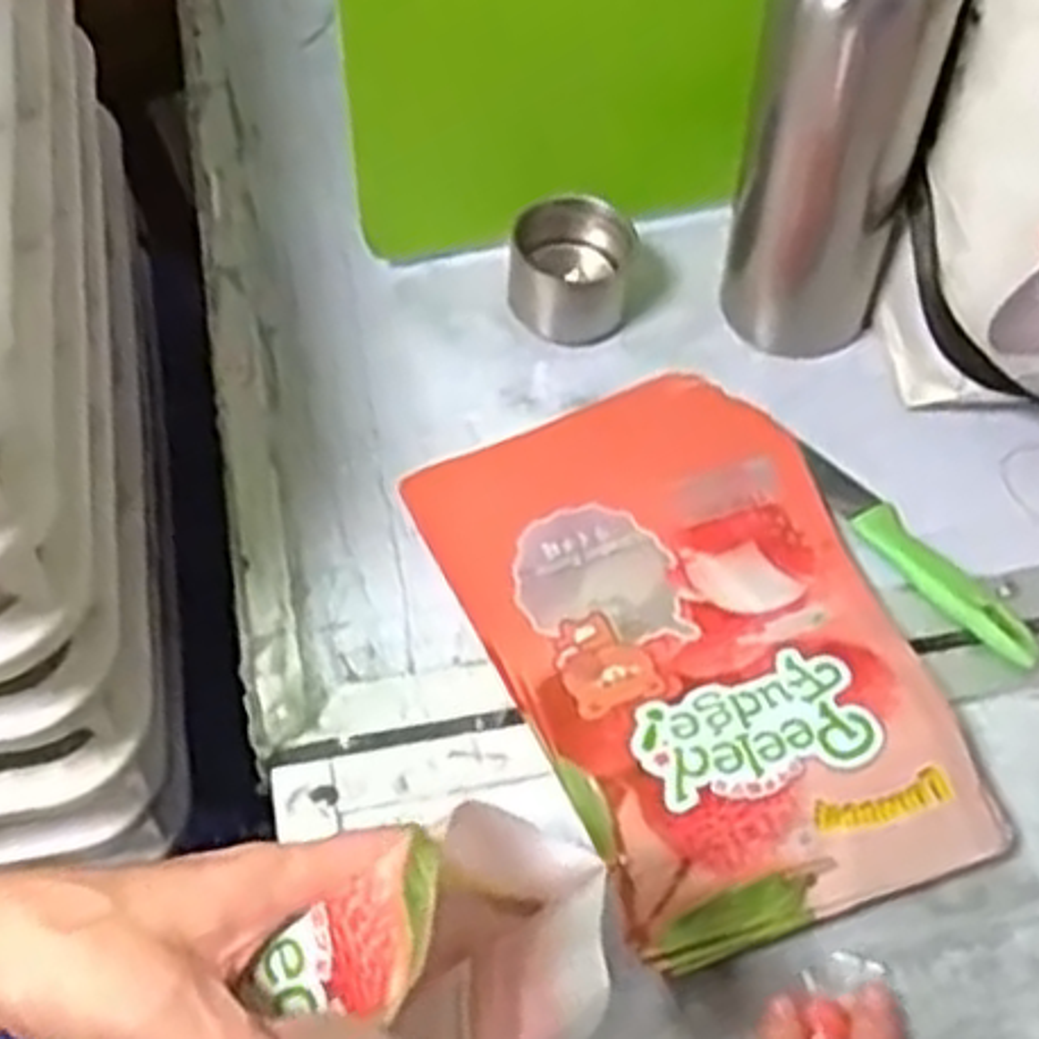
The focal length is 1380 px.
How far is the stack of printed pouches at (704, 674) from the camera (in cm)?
60.2
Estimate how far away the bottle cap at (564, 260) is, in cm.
70.7
